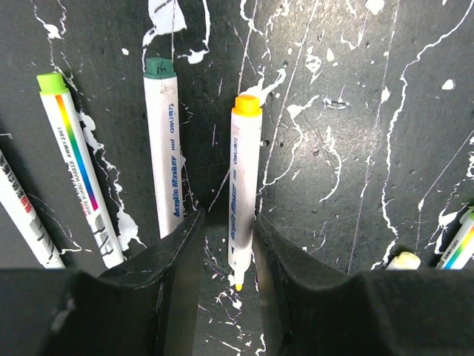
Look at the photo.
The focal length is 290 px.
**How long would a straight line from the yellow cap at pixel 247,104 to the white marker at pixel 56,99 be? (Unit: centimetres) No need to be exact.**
About 8 cm.

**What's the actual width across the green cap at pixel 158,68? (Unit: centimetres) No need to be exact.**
About 1 cm.

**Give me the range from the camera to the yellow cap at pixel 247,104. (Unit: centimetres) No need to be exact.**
About 12 cm.

